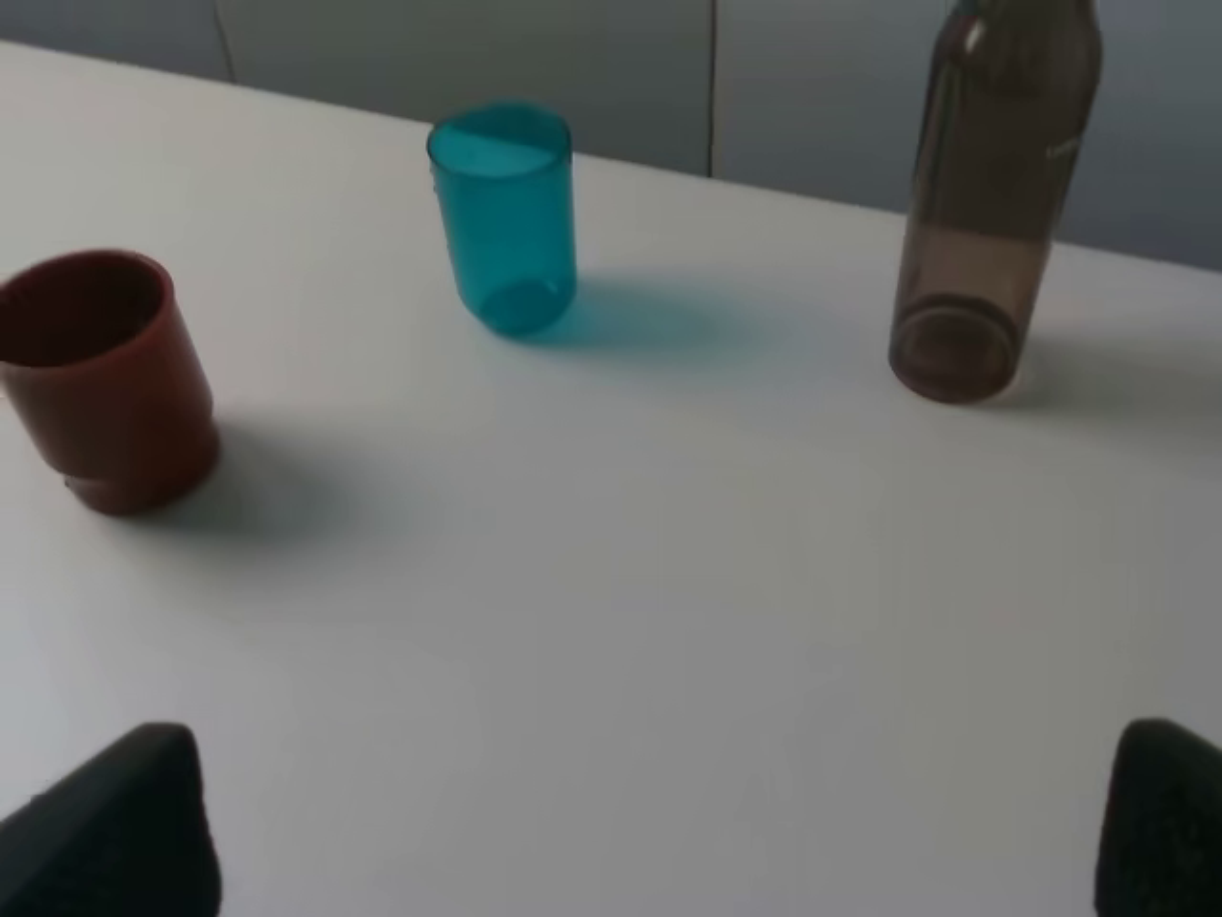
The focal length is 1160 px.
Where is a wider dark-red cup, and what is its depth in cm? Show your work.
Position in the image: (102, 379)
Edge pixels: (60, 257), (148, 509)
Apparent size = √((148 - 60)² + (509 - 257)²) = 267 px
True size ≈ 9.8 cm
Depth = focal length · true size / apparent size = 1160 · 9.8 / 267 = 42.6 cm
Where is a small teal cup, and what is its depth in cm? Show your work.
Position in the image: (506, 218)
Edge pixels: (491, 104), (533, 335)
Apparent size = √((533 - 491)² + (335 - 104)²) = 235 px
True size ≈ 9.9 cm
Depth = focal length · true size / apparent size = 1160 · 9.9 / 235 = 48.9 cm
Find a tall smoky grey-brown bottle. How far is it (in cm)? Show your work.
Position in the image: (988, 209)
Edge pixels: (913, 185), (1062, 208)
Apparent size = √((1062 - 913)² + (208 - 185)²) = 151 px
True size ≈ 5.3 cm
Depth = focal length · true size / apparent size = 1160 · 5.3 / 151 = 40.7 cm
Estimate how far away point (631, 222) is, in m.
0.576
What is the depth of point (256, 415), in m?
0.483
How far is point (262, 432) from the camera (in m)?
0.475
